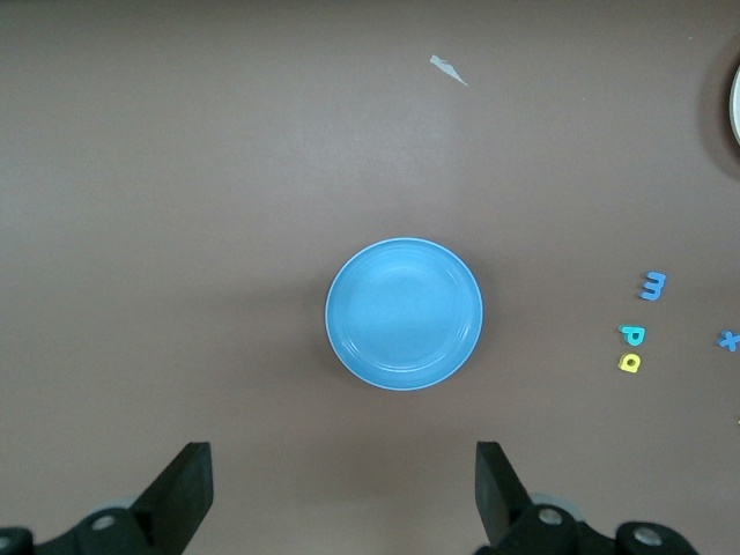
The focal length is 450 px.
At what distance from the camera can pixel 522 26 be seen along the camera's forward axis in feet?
1.733

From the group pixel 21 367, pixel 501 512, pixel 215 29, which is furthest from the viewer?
pixel 21 367

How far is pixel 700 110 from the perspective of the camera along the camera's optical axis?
21.58 inches

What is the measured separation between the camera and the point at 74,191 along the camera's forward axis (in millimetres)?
550

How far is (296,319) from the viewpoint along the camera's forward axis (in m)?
0.584

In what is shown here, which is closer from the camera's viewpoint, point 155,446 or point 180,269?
point 180,269

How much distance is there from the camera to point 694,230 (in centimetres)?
57.4

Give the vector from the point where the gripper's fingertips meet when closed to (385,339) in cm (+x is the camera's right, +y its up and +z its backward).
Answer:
(2.6, -1.2, -41.9)

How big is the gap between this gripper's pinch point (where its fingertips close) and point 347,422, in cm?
46.5

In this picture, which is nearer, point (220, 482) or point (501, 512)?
point (501, 512)

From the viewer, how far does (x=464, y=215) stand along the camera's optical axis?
566 millimetres

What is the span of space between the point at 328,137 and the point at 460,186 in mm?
174

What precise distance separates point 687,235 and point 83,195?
768mm

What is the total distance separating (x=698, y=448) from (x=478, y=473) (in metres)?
0.654

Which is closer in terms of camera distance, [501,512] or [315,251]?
[501,512]

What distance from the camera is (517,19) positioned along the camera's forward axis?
0.527 m

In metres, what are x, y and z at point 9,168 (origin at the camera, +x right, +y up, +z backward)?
(-0.446, 0.140, -0.544)

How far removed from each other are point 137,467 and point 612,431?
66.3cm

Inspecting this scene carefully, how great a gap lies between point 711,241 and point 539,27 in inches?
13.84

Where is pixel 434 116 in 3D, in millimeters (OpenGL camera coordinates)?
(74, 202, -544)

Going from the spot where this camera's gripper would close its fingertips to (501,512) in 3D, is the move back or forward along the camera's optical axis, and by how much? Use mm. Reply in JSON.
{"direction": "back", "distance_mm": 44}

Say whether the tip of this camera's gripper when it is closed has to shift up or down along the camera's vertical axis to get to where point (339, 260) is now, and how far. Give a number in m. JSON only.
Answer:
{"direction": "up", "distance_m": 0.090}

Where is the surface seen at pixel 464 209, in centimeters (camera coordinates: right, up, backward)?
(11.4, 9.1, -56.4)

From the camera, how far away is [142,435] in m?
0.607

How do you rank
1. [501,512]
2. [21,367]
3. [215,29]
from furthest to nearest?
[21,367]
[215,29]
[501,512]

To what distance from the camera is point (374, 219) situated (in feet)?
1.850

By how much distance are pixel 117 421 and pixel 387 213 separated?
46.0 centimetres
